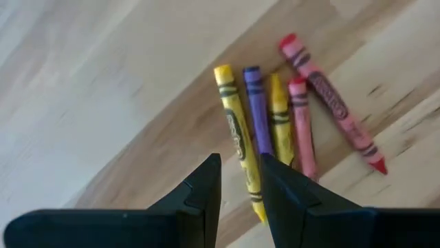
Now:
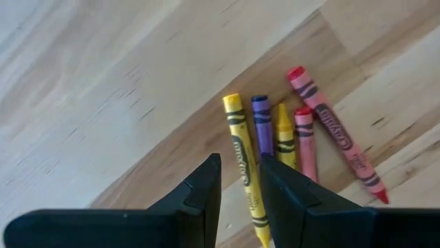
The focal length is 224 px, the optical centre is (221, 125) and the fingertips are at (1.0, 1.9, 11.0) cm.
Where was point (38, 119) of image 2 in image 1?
[29, 100]
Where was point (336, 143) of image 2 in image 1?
[332, 112]
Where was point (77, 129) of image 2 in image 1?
[68, 110]
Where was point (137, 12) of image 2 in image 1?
out of view
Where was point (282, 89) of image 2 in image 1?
[274, 58]
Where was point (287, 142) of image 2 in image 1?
[281, 114]
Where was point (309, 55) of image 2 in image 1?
[301, 21]
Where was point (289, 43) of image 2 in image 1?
[280, 10]
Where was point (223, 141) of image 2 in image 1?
[216, 115]
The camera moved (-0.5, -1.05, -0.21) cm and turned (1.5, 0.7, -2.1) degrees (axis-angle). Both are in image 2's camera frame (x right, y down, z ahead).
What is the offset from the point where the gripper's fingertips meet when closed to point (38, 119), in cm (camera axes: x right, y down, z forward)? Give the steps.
In image 1: (29, 100)
Lens distortion: small
Corrected for the turn = (29, 100) rotated by (-1.5, -0.7, 2.1) degrees = (26, 99)
Disparity in y = 99 − 119 = -20 px
Pixels from centre = 99 − 125 = -26 px
Depth = (focal length × move down − pixels from centre × move ahead) / disparity = (224 × (-1.05) − (-26) × (-0.21)) / (-20) = (-235.2 − 5.46) / (-20) = -240.66 / (-20) = 12.0 cm
Right of the camera ≈ -10.0 cm
Down from the camera ≈ -0.3 cm
Offset = (right, down, depth) − fingertips = (-10.0, -0.3, 12.0) − (1.0, 1.9, 11.0) = (-11.0, -2.2, 1.0) cm
Between the fingers? no
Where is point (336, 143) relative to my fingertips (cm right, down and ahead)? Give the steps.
In image 1: (332, 112)
Lens distortion: small
Corrected for the turn = (332, 112) rotated by (-1.5, -0.7, 2.1) degrees = (329, 122)
Disparity in y = 122 − 143 = -21 px
Pixels from centre = 122 − 125 = -3 px
Depth = (focal length × move down − pixels from centre × move ahead) / disparity = (224 × (-1.05) − (-3) × (-0.21)) / (-21) = (-235.2 − 0.63) / (-21) = -235.83 / (-21) = 11.2 cm
Right of the camera = (x − centre x) × depth / focal length = (336 − 221) × 11.2 / 224 = 5.8 cm
Down from the camera = (y − centre y) × depth / focal length = (143 − 125) × 11.2 / 224 = 0.9 cm
Offset = (right, down, depth) − fingertips = (5.8, 0.9, 11.2) − (1.0, 1.9, 11.0) = (4.8, -1.0, 0.2) cm
Between the fingers? maybe
